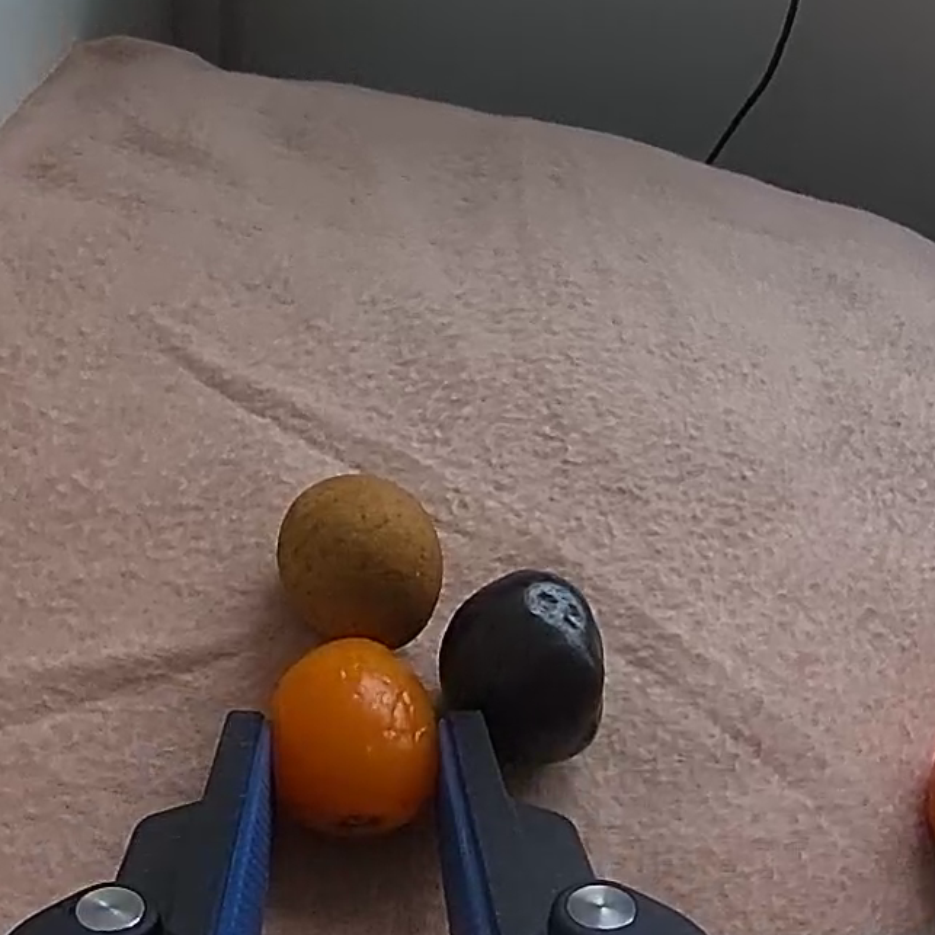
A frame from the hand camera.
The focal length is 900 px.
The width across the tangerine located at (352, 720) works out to 2.1 centimeters.
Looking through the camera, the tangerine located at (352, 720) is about 11.1 centimeters away.
